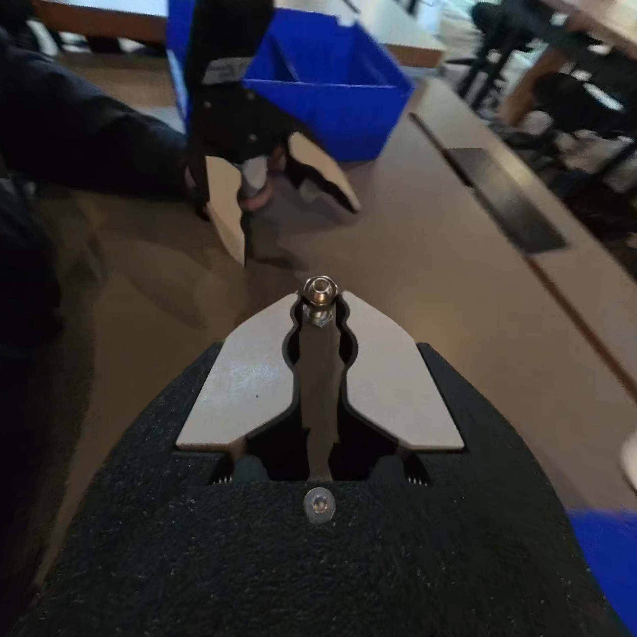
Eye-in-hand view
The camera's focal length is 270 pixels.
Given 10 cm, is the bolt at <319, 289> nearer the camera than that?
No
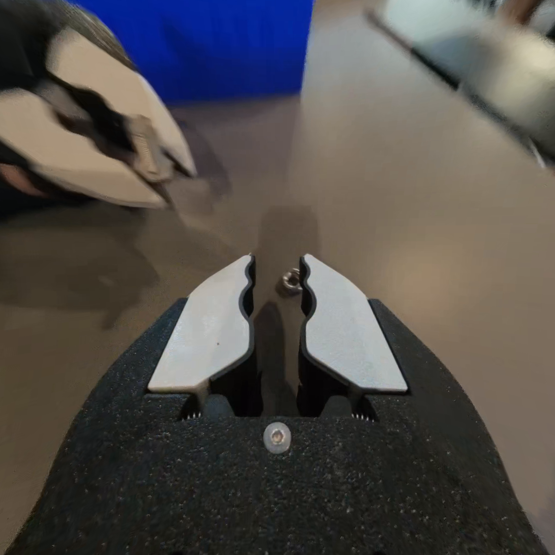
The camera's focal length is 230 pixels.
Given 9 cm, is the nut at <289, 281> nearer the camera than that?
No
